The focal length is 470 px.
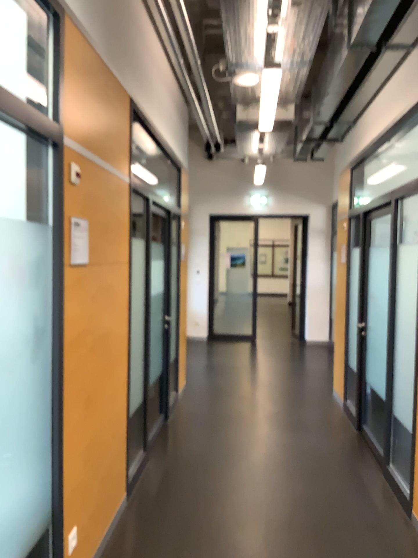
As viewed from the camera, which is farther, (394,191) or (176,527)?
(394,191)

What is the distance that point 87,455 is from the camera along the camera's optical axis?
2287mm

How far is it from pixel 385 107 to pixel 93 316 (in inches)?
109

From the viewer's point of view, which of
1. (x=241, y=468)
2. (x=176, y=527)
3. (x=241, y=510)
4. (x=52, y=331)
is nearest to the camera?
(x=52, y=331)

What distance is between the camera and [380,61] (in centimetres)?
349

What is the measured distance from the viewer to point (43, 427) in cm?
186

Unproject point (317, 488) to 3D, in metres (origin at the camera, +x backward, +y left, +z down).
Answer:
(-3.26, -0.76, 1.49)

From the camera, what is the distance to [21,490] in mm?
1680

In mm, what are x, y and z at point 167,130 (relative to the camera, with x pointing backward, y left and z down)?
(-4098, 353, -1237)

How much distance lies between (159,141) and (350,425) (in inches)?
124

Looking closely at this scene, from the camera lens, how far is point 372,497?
3.15 m

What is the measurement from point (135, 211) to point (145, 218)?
25 cm

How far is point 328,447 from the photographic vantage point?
13.0 ft

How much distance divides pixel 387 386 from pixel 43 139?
291 centimetres

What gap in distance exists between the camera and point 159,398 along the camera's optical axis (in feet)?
14.5

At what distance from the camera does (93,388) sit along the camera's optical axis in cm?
240

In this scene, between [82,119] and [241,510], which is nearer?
[82,119]

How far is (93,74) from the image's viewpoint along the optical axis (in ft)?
7.59

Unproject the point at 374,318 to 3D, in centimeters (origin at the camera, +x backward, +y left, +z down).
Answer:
(-372, -132, 36)

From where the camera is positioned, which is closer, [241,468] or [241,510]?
[241,510]

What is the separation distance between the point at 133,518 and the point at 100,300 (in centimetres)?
141

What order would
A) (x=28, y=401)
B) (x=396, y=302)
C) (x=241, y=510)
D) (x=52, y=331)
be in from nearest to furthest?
(x=28, y=401)
(x=52, y=331)
(x=241, y=510)
(x=396, y=302)

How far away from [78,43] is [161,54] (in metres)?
1.78
